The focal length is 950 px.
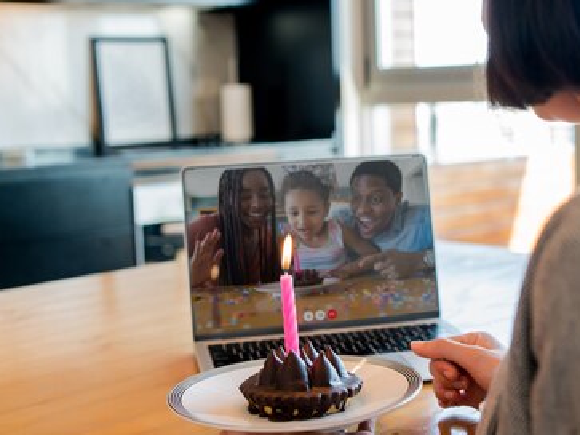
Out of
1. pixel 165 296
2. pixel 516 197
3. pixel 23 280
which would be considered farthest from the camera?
pixel 516 197

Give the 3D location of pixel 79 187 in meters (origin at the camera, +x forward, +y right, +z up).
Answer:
(3.40, -0.74, 0.11)

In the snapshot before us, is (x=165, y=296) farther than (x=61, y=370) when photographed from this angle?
Yes

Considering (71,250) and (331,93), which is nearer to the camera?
(71,250)

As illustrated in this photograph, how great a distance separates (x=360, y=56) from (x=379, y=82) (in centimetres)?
15

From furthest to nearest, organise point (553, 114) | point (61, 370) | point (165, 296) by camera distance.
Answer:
point (165, 296) > point (61, 370) > point (553, 114)

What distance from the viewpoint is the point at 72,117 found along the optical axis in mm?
4011

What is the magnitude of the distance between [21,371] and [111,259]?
7.38ft

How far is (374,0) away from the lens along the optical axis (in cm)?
426

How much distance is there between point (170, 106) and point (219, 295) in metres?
3.02

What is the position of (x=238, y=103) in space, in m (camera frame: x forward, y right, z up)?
(4.29, -0.23, 0.52)

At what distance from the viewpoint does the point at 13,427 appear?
1079 millimetres

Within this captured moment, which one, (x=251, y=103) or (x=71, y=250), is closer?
(x=71, y=250)

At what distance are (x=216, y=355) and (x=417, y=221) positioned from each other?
35 cm

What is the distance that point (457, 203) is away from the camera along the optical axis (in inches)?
161

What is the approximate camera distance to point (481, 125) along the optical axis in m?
3.99

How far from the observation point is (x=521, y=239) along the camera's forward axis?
13.5 ft

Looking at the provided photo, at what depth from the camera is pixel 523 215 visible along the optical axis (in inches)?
157

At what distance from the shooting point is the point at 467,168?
4091mm

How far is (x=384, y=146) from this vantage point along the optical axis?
4.41 metres

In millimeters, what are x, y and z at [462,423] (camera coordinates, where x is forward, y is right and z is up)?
(1036, 190, -226)

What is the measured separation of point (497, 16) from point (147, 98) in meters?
3.56

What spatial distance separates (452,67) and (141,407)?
121 inches
